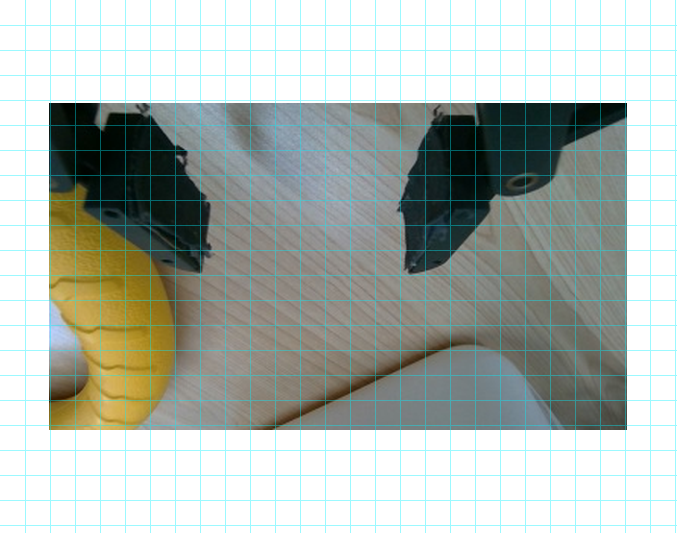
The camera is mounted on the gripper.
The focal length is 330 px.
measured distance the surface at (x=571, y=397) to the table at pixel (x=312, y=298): 8.7 inches.
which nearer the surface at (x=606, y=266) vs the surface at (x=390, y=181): The surface at (x=390, y=181).
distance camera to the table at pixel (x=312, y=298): 7.2 inches.
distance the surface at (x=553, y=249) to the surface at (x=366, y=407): 5.5 inches.
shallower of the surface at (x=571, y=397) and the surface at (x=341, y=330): The surface at (x=341, y=330).
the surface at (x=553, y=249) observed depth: 6.7 inches.
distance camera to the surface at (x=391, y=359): 8.5 inches.
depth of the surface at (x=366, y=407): 8.2 inches.
